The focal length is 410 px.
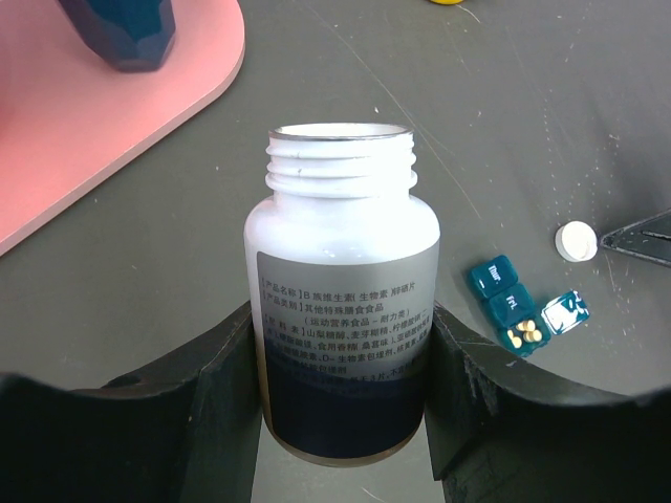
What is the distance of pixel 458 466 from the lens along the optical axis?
9.3 centimetres

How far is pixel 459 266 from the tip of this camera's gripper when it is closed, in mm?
263

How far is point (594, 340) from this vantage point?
1.279 feet

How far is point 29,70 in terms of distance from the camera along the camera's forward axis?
0.34 metres

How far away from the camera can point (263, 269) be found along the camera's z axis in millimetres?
94

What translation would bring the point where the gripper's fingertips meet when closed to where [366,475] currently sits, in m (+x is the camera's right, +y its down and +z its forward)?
(0.020, 0.161, 0.179)

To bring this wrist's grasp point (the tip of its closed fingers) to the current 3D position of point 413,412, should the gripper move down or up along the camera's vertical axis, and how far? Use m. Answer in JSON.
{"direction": "down", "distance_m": 0.025}

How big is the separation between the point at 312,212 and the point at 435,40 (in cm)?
44.1

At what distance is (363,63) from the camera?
427mm

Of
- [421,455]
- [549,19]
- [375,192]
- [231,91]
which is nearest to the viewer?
[375,192]

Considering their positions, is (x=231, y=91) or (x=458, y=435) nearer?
(x=458, y=435)

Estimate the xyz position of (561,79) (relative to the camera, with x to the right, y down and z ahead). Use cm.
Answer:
(25.3, -19.9, 46.5)

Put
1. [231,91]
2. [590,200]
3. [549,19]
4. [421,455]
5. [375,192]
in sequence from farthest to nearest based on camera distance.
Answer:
[549,19]
[590,200]
[231,91]
[421,455]
[375,192]

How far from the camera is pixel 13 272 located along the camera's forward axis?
0.32m

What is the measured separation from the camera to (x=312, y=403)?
0.10 metres

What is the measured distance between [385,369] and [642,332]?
0.42 m

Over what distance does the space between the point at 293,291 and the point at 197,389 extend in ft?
0.10

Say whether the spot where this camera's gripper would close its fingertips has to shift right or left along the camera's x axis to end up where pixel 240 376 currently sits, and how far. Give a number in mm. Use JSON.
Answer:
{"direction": "left", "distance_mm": 26}

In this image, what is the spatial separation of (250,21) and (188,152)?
16.0 cm

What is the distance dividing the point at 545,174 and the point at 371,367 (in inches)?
16.00

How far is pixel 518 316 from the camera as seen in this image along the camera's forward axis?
0.36 m

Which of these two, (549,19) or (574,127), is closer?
(574,127)

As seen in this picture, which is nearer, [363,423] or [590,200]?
[363,423]

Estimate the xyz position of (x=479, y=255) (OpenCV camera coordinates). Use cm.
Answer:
(13.4, 0.3, 39.3)

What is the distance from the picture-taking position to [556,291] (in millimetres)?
396

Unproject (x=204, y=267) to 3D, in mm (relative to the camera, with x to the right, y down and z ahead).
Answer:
(-116, 13, 350)

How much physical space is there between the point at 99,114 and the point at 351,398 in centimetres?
35.0
